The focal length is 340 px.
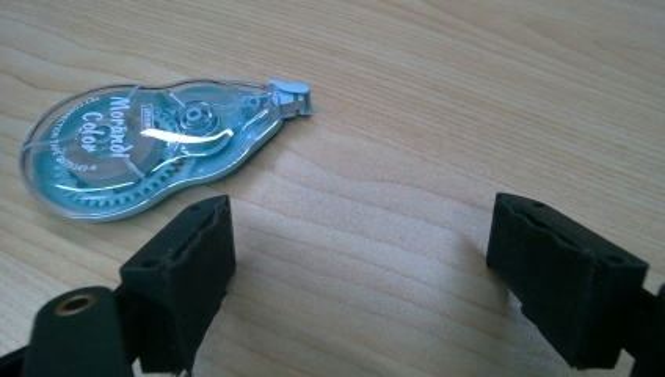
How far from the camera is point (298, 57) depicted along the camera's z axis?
0.486 feet

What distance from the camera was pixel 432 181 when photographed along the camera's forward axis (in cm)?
11.8

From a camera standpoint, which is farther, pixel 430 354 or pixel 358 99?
pixel 358 99

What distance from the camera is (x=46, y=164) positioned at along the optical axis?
105 mm

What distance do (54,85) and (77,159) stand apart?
0.061 meters

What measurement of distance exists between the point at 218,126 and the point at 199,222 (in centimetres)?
5.3

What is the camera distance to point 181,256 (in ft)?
0.208

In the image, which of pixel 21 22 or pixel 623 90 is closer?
pixel 623 90

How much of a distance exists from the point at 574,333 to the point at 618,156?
0.093m

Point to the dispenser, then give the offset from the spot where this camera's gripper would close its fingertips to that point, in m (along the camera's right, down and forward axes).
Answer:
[148, 145], offset (-0.068, -0.020, -0.003)

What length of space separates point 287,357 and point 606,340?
2.79 inches

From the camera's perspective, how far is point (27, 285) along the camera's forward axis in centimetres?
10.1

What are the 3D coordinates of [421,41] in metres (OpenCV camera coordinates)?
(0.040, -0.066, 0.153)

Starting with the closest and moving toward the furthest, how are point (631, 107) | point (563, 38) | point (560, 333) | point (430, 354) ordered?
1. point (560, 333)
2. point (430, 354)
3. point (631, 107)
4. point (563, 38)

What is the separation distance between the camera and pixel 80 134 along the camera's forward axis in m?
0.107

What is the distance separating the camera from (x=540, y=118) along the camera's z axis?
13.1cm

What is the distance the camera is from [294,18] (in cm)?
16.1

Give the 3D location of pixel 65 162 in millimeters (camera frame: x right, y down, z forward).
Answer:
(-82, -8, 105)
